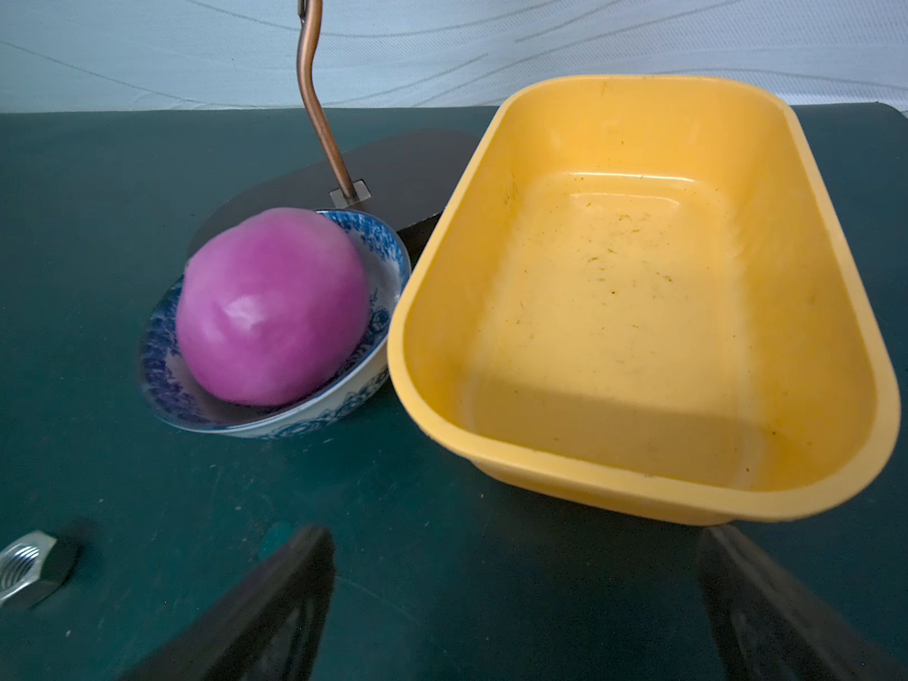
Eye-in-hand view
In gripper-forward terms, how far away is the pink ball from the tips, in inches? Return JSON.
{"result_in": 3.0}
How much up-down offset separates the pink ball from the TCP's approach line in the tool frame, in inches? Return JSON. Count up as positive.
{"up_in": 1.0}
Does the pink ball lie on the left-hand or right-hand side of the gripper? Return JSON.
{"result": "left"}
